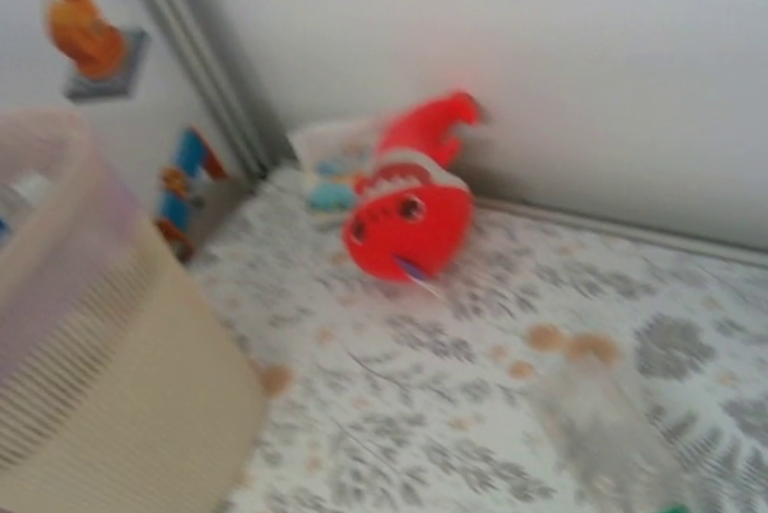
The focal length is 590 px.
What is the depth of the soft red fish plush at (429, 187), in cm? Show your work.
Actual size ≈ 10.2 cm
Edge pixels: (370, 171), (471, 199)
Size in the image = √((471 − 370)² + (199 − 171)²) = 105 px
Depth = focal length × actual size / size in the image = 590 × 10.2 / 105 = 57.3 cm
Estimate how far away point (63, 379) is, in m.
0.36
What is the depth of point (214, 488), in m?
0.51
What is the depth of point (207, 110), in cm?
77.7
